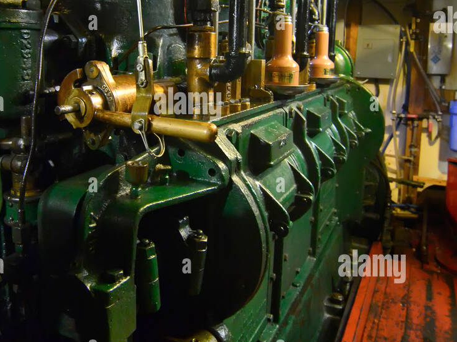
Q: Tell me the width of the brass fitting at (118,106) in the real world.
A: Approximately 5.5 inches.
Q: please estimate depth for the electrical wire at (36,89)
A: Approximately 44.0 inches.
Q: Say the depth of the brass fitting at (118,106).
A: Approximately 40.4 inches.
